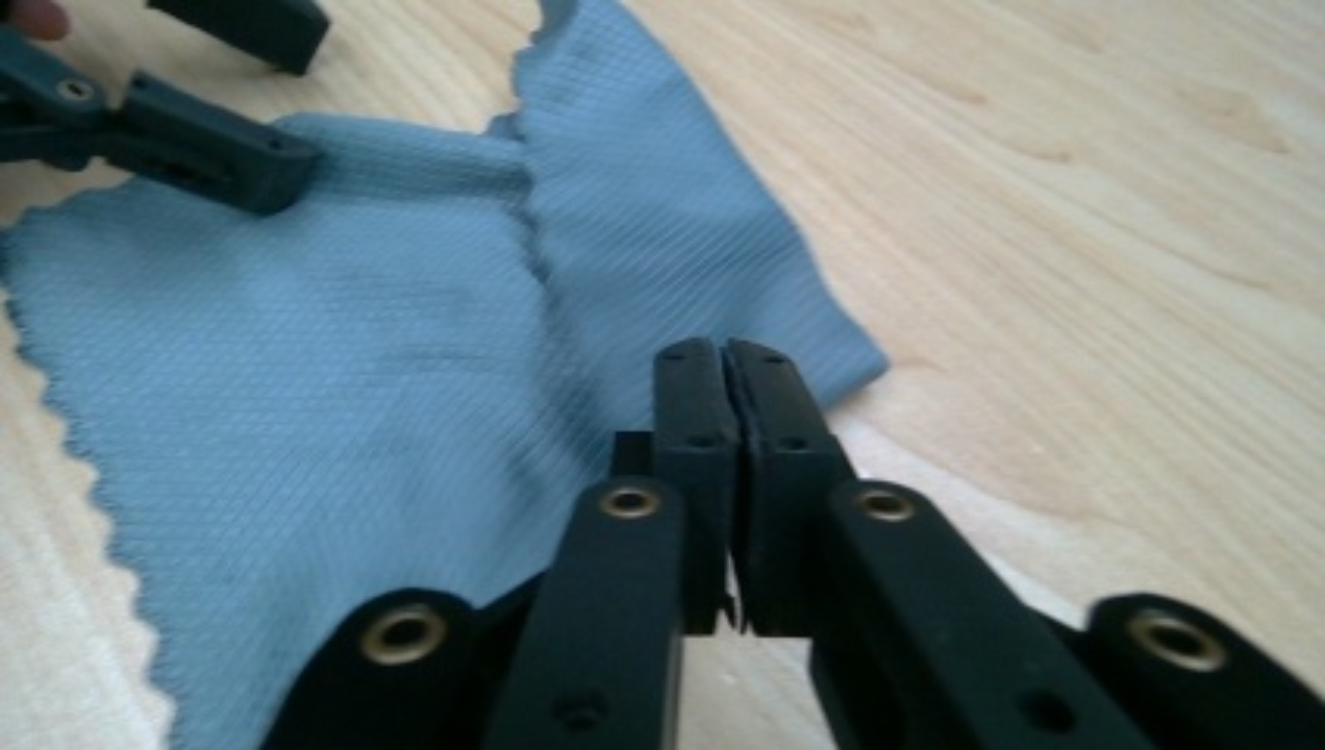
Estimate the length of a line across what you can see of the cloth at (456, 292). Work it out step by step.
Physical size ≈ 16.6 cm
Edges: (101, 503), (722, 135)
Size in the image = √((722 - 101)² + (503 - 135)²) = 722 px
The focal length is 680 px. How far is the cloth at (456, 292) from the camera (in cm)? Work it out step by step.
Distance = focal length · physical size / size in the image = 680 · 16.6 / 722 = 15.6 cm
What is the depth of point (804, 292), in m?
0.165
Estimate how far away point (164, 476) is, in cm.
14.6
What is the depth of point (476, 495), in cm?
14.8
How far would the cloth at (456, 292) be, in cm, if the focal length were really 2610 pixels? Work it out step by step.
Distance = focal length · physical size / size in the image = 2610 · 16.6 / 722 = 60.0 cm
